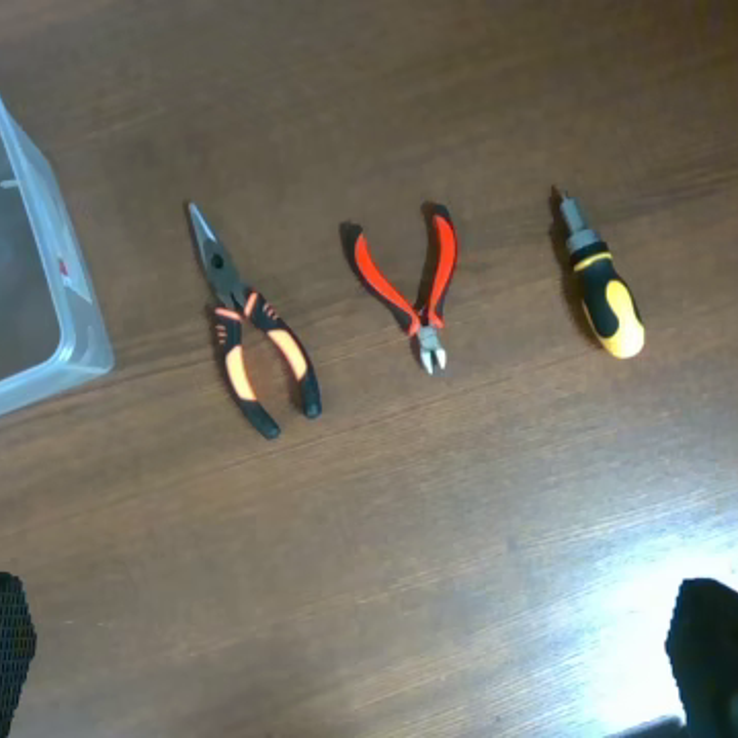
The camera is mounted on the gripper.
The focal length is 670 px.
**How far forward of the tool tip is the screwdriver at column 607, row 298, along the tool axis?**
About 13.2 in, forward only.

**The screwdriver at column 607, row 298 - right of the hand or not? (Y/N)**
Y.

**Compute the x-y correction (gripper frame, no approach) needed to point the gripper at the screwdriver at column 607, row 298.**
It's 6.4 in right and 2.6 in down.

